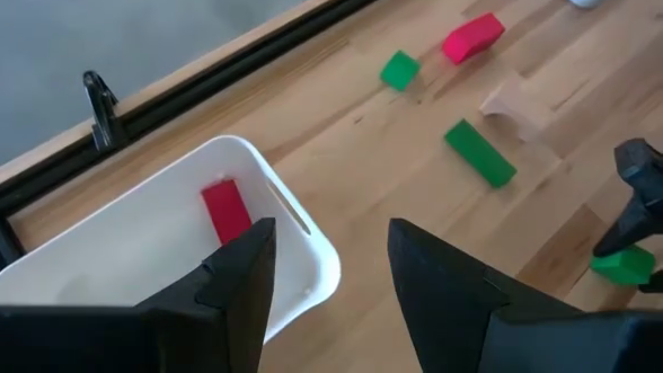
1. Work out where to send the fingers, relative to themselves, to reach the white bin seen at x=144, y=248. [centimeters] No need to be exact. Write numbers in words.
fifteen centimetres to the left; eleven centimetres down; eighteen centimetres forward
